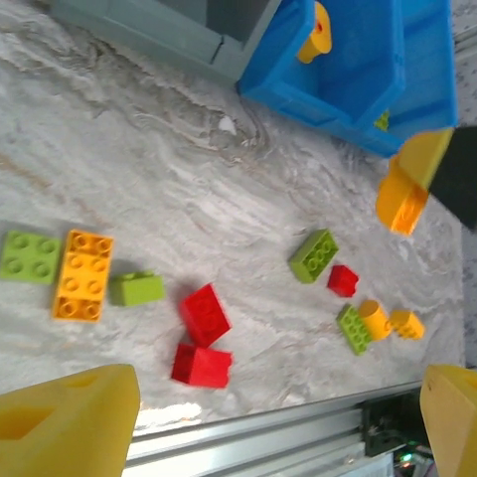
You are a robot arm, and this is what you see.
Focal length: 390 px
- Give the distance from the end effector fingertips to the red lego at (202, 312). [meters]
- approx. 0.261 m
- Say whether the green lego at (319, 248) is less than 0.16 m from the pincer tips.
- no
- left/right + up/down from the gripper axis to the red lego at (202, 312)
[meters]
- left by 0.067 m and down by 0.135 m
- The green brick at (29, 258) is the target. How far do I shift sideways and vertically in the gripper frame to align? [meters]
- left by 0.166 m and down by 0.051 m
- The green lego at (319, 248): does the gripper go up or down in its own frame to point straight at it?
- down
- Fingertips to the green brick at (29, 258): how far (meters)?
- approx. 0.232 m
